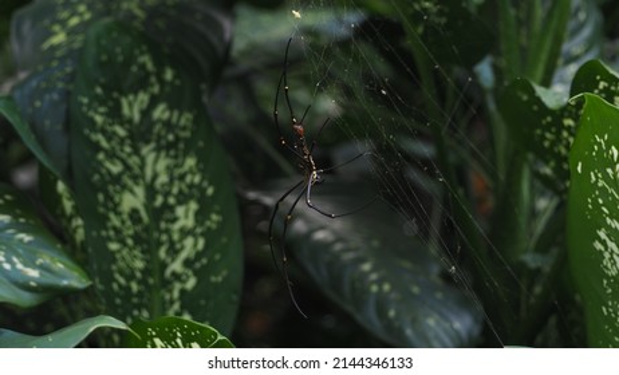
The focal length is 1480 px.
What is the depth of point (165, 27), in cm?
112.1
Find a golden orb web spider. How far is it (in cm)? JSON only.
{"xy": [306, 169], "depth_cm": 93.7}
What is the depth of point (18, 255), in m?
0.903
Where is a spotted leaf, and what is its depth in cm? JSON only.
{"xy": [150, 184], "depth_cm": 101.0}
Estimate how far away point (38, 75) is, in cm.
107.6
